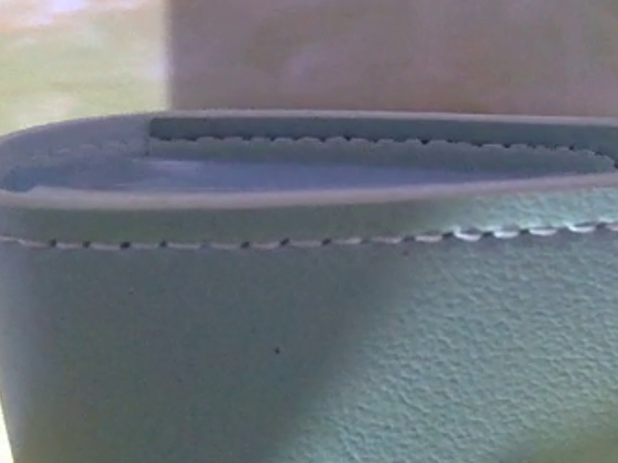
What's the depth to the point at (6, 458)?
11.2 centimetres
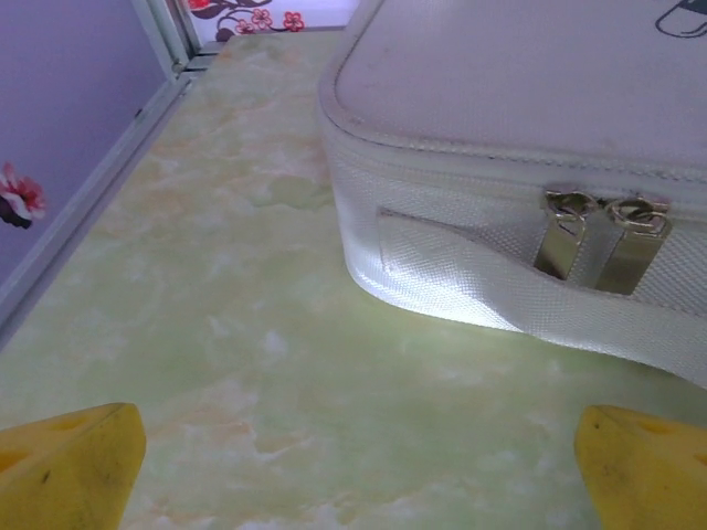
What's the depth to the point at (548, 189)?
11.5 centimetres
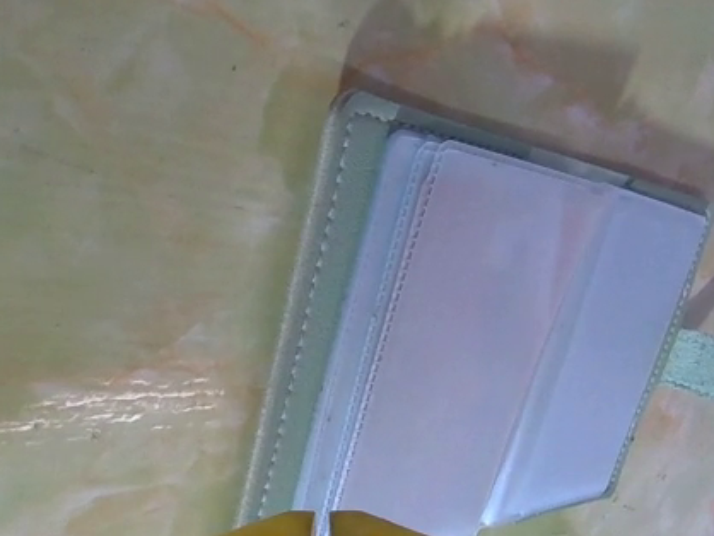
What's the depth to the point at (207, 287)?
11.4 centimetres
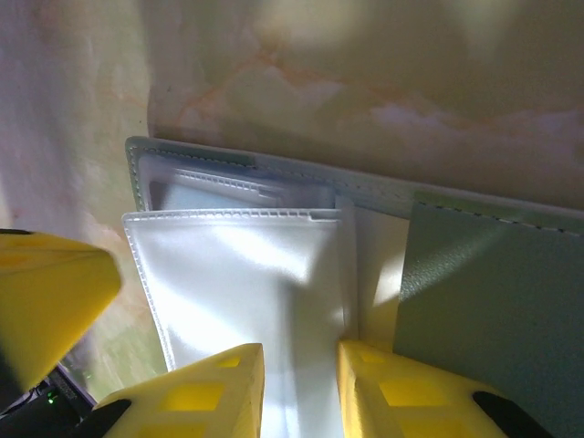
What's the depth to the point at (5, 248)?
11.0 centimetres
